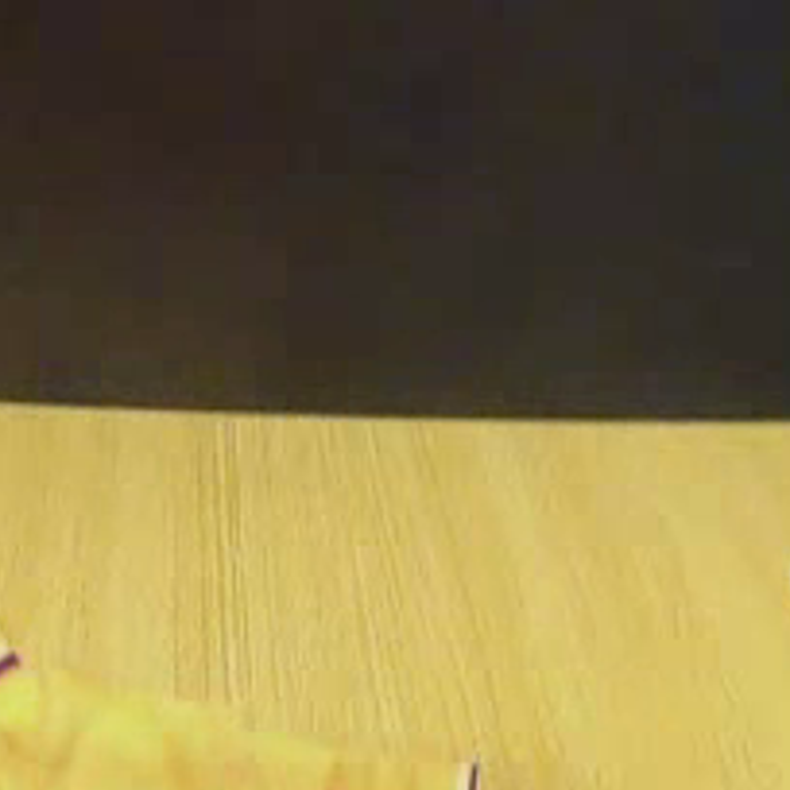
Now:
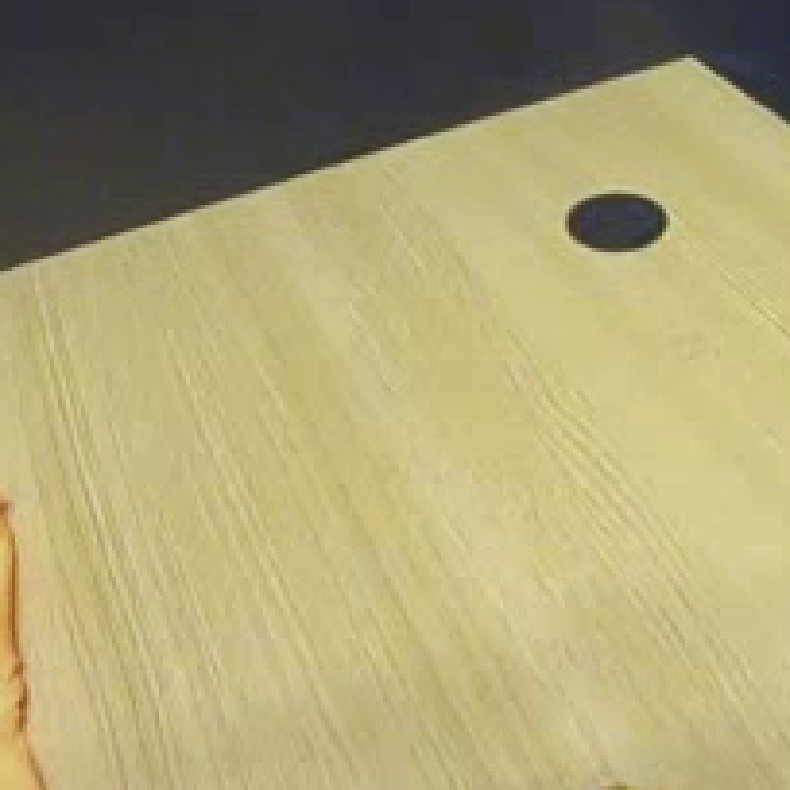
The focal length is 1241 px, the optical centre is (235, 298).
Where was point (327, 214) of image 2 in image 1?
[550, 466]
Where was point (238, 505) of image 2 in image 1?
[380, 782]
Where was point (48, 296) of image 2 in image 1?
[225, 454]
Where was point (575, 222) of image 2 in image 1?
out of view
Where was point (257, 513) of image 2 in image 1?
out of view
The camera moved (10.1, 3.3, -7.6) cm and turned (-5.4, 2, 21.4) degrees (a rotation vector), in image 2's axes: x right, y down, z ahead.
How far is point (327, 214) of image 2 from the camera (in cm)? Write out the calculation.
Same point in image 1: (550, 466)
Lens distortion: too large to triangulate
Depth ≈ 70.0 cm
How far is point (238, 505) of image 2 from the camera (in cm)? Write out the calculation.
Same point in image 1: (380, 782)
Lens distortion: too large to triangulate
Depth ≈ 52.4 cm
